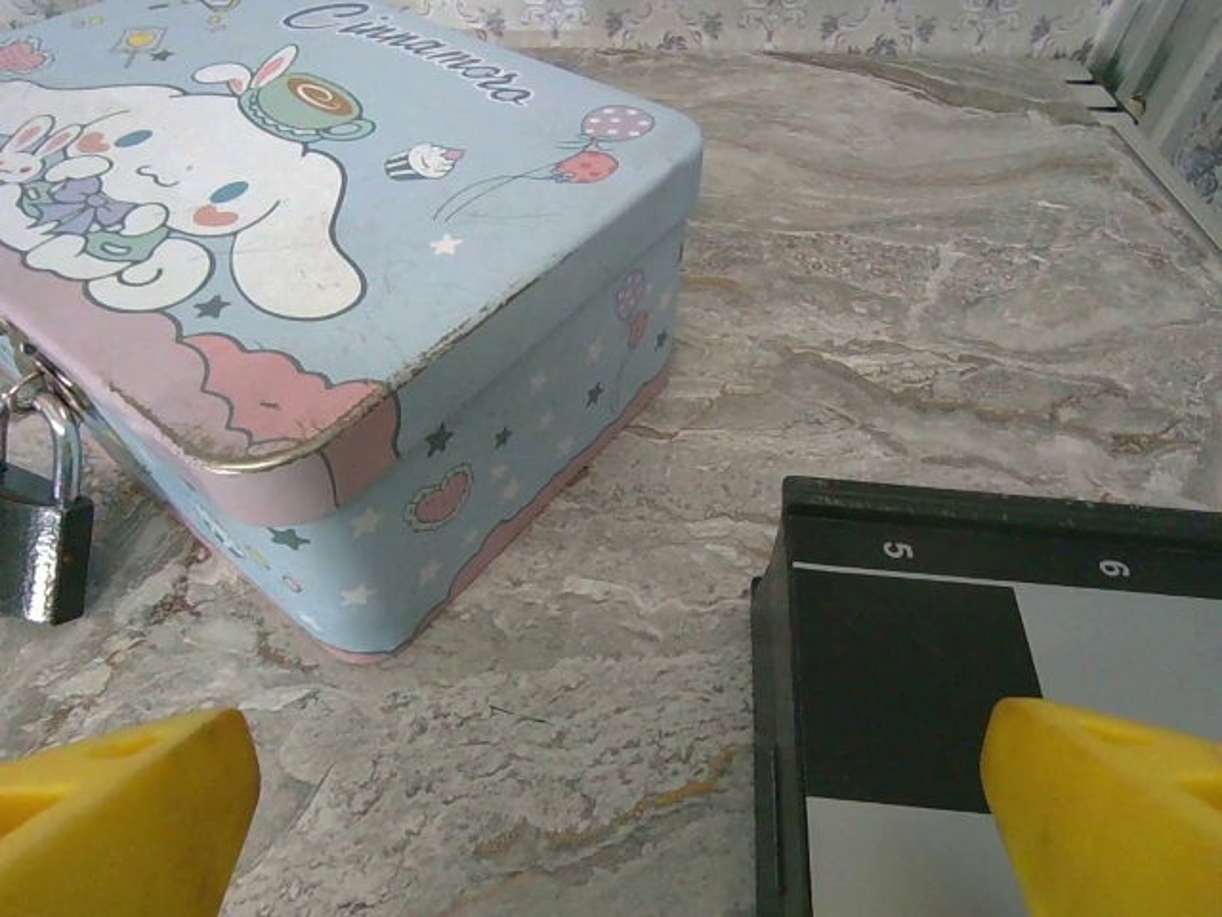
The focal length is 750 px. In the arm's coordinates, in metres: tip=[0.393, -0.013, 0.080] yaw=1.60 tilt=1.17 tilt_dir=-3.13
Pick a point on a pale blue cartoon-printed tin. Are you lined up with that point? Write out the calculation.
Pale blue cartoon-printed tin: at (346, 256)
Where the gripper would land, going straight down: (616, 867)
Gap right in the image ≈ -0.049 m
Gap up in the image ≈ 0.083 m
Image right, in the arm's axes = (cos(yaw), sin(yaw)) = (cos(1.60), sin(1.60)) = (-0.029, 1.000)
Image up, in the arm's axes = (-sin(yaw), cos(yaw)) = (-1.000, -0.029)
Move = gap right · image right + gap up · image up = -0.049 · (-0.029, 1.000) + 0.083 · (-1.000, -0.029) = (-0.082, -0.051) m
Goal = tip + move = (0.393, -0.013) + (-0.082, -0.051) = (0.311, -0.064) m
Length of the move = √((-0.082)² + (-0.051)²) = 0.097 m
Lined up (within 0.02 m)? 0.097 ≥ 0.02, so no
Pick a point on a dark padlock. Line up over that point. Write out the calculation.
Dark padlock: at (44, 514)
Where the gripper would land, going straight down: (616, 867)
Gap right in the image ≈ -0.120 m
Gap up in the image ≈ 0.062 m
Image right, in the arm's axes = (cos(yaw), sin(yaw)) = (cos(1.60), sin(1.60)) = (-0.029, 1.000)
Image up, in the arm's axes = (-sin(yaw), cos(yaw)) = (-1.000, -0.029)
Move = gap right · image right + gap up · image up = -0.120 · (-0.029, 1.000) + 0.062 · (-1.000, -0.029) = (-0.059, -0.122) m
Goal = tip + move = (0.393, -0.013) + (-0.059, -0.122) = (0.334, -0.135) m
Length of the move = √((-0.059)² + (-0.122)²) = 0.136 m
Lined up to begin with (within 0.02 m)? 0.136 ≥ 0.02, so no
